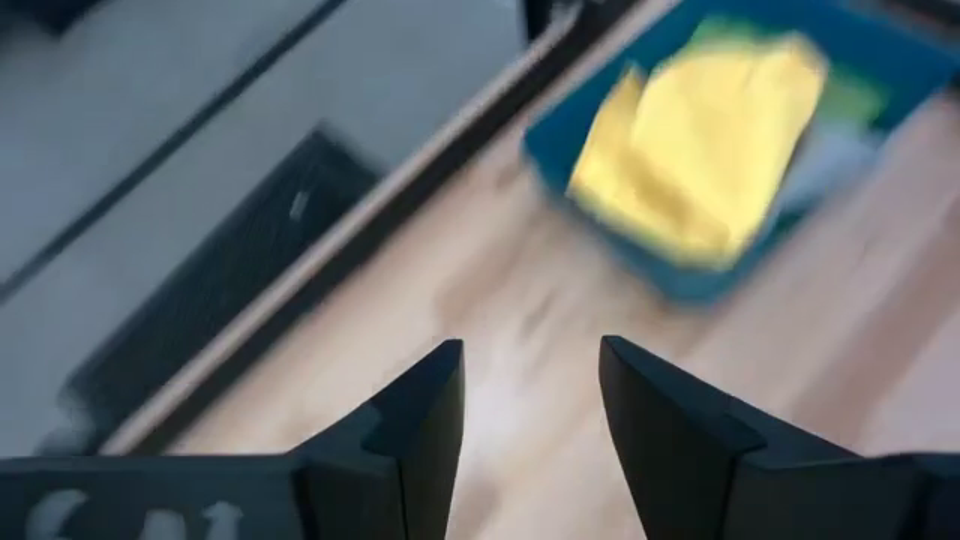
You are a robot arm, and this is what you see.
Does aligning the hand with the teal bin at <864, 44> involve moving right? Yes.
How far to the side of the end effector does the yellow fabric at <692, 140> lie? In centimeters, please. 12.8 right
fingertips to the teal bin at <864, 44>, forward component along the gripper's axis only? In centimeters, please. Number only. 30.8
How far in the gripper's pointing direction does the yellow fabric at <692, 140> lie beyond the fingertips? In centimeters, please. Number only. 24.0
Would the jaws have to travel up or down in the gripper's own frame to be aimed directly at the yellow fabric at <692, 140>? up
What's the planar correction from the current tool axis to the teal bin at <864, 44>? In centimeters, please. 27.8 right, 9.6 up
